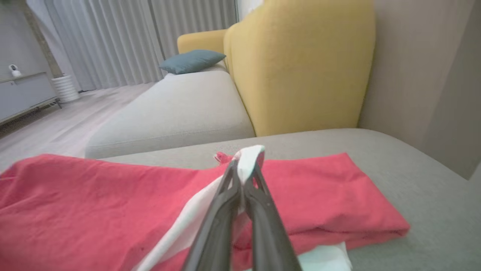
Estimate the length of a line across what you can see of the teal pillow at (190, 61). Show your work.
Physical size ≈ 53.2 cm
Endpoints: (164, 69), (222, 53)
Size in the image = √((222 − 164)² + (69 − 53)²) = 60 px
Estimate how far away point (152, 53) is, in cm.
324.4
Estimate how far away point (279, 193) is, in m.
0.206
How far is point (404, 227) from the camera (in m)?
0.177
